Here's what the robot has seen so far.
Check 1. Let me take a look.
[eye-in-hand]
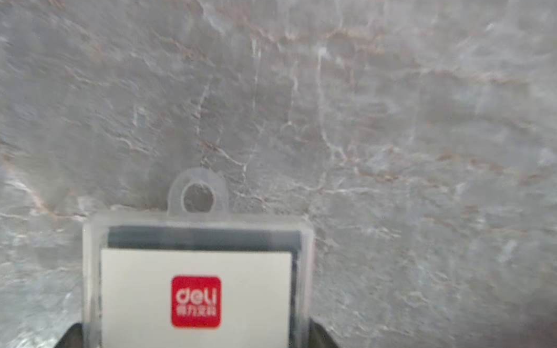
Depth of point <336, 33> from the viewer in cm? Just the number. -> 14.1
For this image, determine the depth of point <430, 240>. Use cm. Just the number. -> 16.5
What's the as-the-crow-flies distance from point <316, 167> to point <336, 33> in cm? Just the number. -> 4.9
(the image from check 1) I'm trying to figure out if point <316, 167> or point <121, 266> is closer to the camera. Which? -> point <121, 266>
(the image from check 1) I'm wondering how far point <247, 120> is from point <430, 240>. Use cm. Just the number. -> 8.8
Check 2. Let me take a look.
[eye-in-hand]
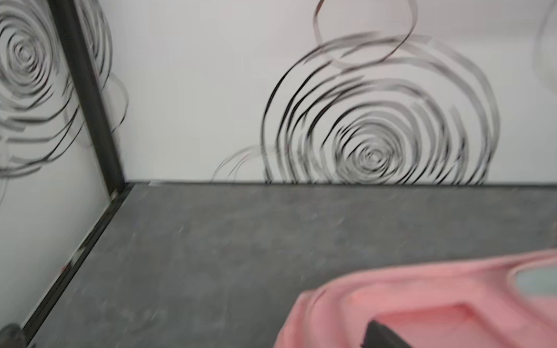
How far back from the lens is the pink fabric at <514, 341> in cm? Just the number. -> 25.9
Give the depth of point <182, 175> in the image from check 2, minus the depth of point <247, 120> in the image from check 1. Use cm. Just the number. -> 48.1
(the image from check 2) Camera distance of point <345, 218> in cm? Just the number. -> 49.6
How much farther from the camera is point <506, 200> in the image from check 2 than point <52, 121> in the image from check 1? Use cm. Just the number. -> 40.5
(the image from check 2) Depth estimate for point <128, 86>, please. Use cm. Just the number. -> 55.4
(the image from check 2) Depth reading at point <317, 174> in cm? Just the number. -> 60.0
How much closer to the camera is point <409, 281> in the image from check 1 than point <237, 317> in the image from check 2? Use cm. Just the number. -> 21.0
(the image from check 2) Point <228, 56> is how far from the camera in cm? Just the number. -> 52.3
